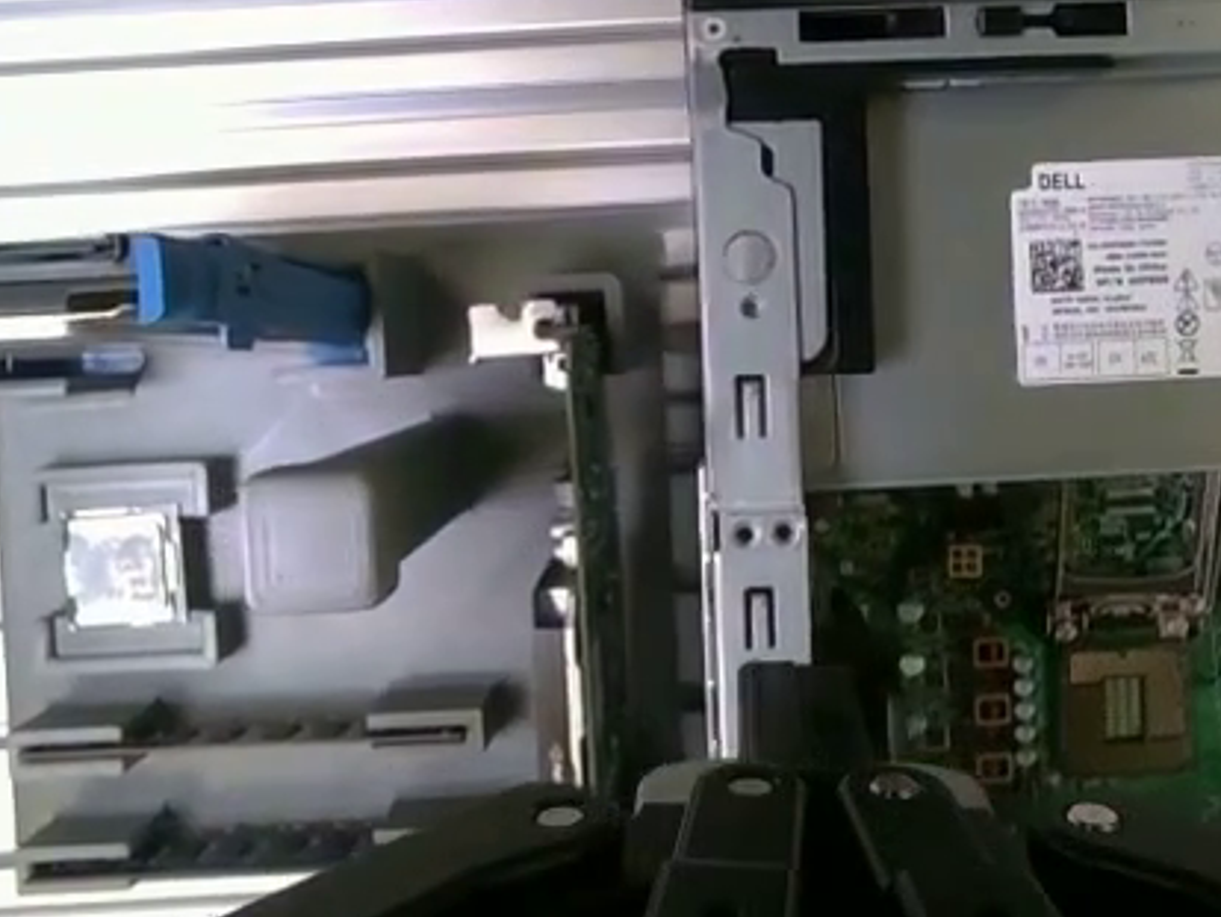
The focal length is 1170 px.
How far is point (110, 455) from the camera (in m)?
0.368
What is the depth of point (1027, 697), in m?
0.367
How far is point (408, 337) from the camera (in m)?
0.358
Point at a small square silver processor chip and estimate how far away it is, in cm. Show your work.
Pixel: (119, 549)
Edges: (66, 569), (181, 569)
Span in pixels = 181 − 66 = 115 px
Physical span ≈ 3.5 cm
Depth = focal length × physical span / span in pixels = 1170 × 3.5 / 115 = 35.6 cm
